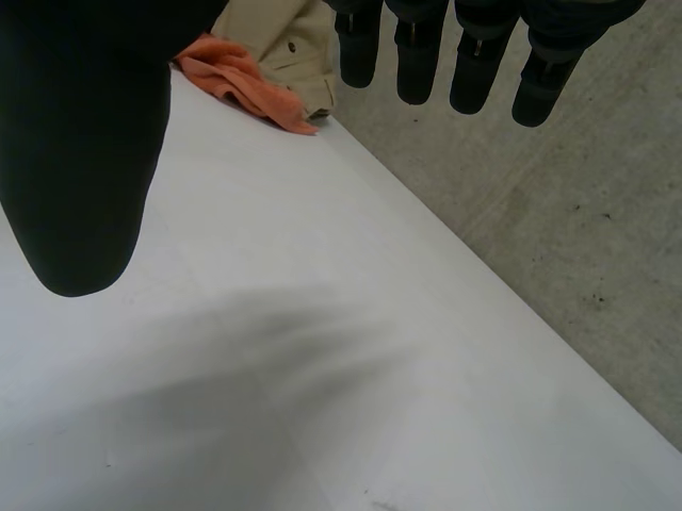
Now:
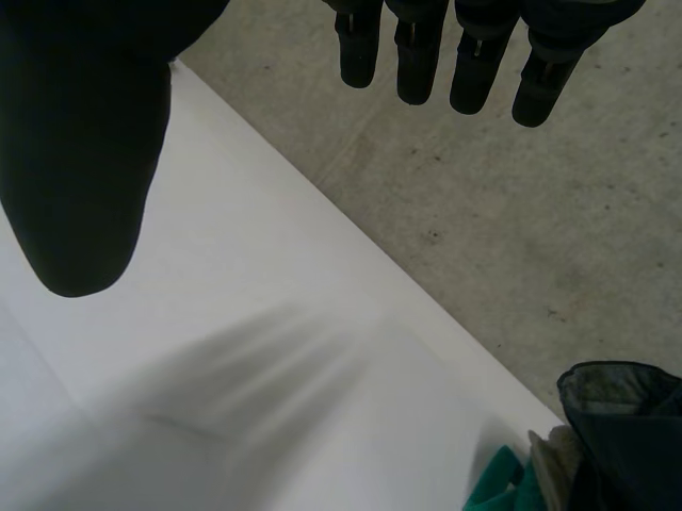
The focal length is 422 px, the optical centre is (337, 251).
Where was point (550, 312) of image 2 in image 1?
out of view
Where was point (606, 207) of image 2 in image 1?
out of view
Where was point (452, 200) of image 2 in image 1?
[624, 263]
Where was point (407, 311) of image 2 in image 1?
[576, 386]
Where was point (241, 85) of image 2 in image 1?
[388, 137]
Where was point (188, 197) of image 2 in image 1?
[363, 254]
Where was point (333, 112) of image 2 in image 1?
[484, 164]
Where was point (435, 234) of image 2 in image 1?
[601, 299]
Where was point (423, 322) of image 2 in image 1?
[595, 401]
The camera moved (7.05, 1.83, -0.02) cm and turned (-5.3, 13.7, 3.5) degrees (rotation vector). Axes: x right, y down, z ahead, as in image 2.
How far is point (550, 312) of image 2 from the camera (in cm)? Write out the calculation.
Match in image 1: out of view, so can't triangulate
Depth by eye ≈ 60.6 cm
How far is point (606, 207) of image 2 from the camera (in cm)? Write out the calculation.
Match in image 1: out of view, so can't triangulate
Depth by eye ≈ 56.3 cm
